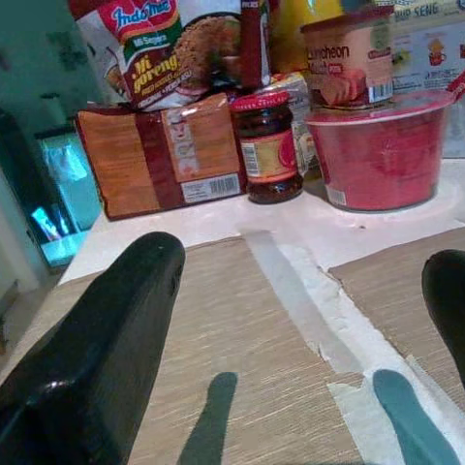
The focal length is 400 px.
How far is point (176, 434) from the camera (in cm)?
16.5
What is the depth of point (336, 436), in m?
0.15
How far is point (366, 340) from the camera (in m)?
0.20
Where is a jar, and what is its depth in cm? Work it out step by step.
Location: (263, 116)
Opposite edges: (259, 94), (275, 202)
Size in the image = √((275 − 259)² + (202 − 94)²) = 109 px
True size ≈ 10.6 cm
Distance = focal length × true size / size in the image = 400 × 10.6 / 109 = 38.9 cm
